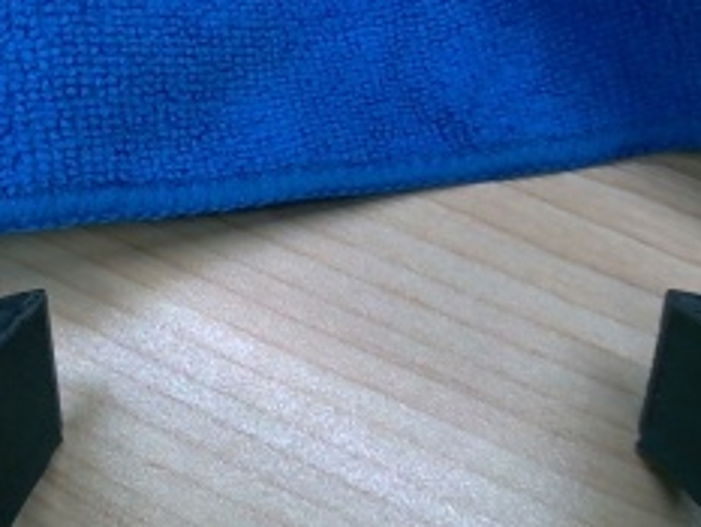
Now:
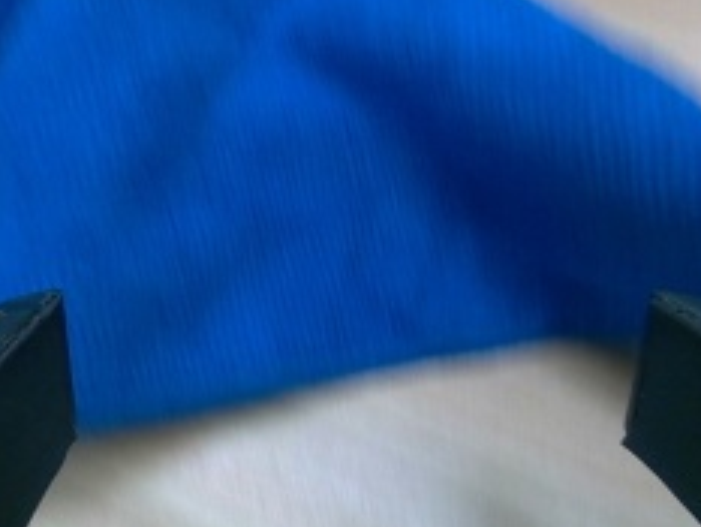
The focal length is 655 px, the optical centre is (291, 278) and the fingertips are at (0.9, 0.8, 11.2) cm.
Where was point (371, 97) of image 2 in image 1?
out of view
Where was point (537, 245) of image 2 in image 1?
[613, 37]
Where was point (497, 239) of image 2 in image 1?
[563, 34]
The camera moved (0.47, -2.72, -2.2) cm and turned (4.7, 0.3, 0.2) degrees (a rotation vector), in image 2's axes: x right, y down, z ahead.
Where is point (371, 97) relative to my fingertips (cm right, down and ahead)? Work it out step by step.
Same point in image 1: out of view, so can't triangulate
Depth ≈ 16.4 cm
Right of the camera = (x - centre x) · depth / focal length = (371 - 291) · 16.4 / 655 = 2.0 cm
Down from the camera = (y - centre y) · depth / focal length = (97 - 278) · 16.4 / 655 = -4.5 cm
Offset = (right, down, depth) - fingertips = (2.0, -4.5, 16.4) - (0.9, 0.8, 11.2) = (1.1, -5.3, 5.2) cm
Between the fingers? no
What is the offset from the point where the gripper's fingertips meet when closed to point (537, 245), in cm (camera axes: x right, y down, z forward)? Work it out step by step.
Same point in image 1: (613, 37)
Lens distortion: small
With the camera's turn undone = (613, 37) rotated by (-4.7, -0.3, -0.2) degrees = (600, 96)
Disparity in y = 96 - 245 = -149 px
Pixels from centre = 96 - 278 = -182 px
Depth = (focal length · move down - pixels from centre · move ahead) / disparity = (655 · (-2.72) - (-182) · (-2.2)) / (-149) = (-1781.6 - 400.4) / (-149) = -2182 / (-149) = 14.6 cm
Right of the camera = (x - centre x) · depth / focal length = (537 - 291) · 14.6 / 655 = 5.5 cm
Down from the camera = (y - centre y) · depth / focal length = (245 - 278) · 14.6 / 655 = -0.7 cm
Offset = (right, down, depth) - fingertips = (5.5, -0.7, 14.6) - (0.9, 0.8, 11.2) = (4.6, -1.5, 3.4) cm
Between the fingers? no
